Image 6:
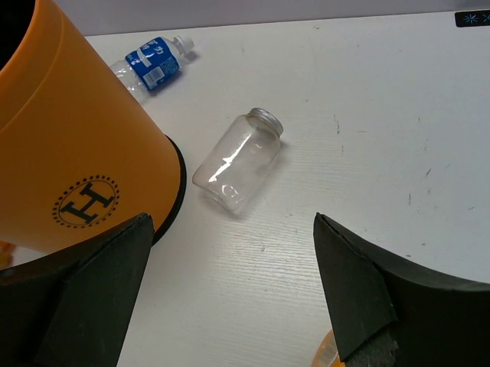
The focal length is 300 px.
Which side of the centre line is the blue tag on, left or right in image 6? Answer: left
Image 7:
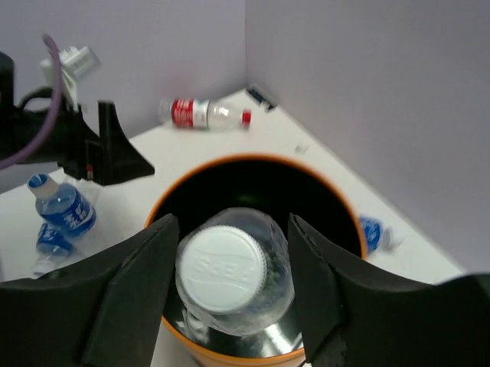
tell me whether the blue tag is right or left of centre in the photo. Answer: left
